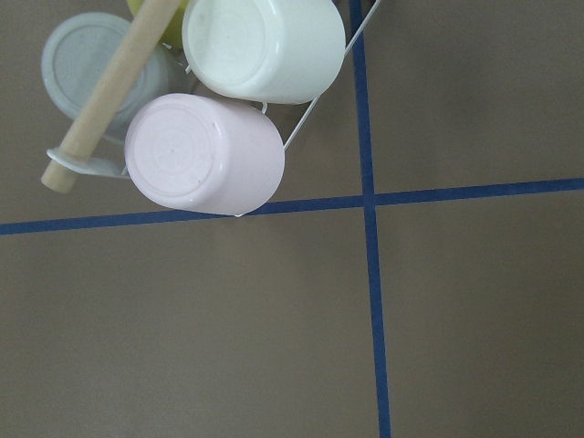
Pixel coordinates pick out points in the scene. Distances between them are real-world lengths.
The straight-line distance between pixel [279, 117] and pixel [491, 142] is 17.9 centimeters.
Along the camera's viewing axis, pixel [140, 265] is 38.2 centimeters out.
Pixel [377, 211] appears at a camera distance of 36.6 centimeters.
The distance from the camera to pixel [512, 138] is 35.4 centimeters.
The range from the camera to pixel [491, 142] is 35.5 centimeters.
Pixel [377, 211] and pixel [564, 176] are 15.7 centimeters apart.
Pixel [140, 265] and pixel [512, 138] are 33.9 centimeters apart.
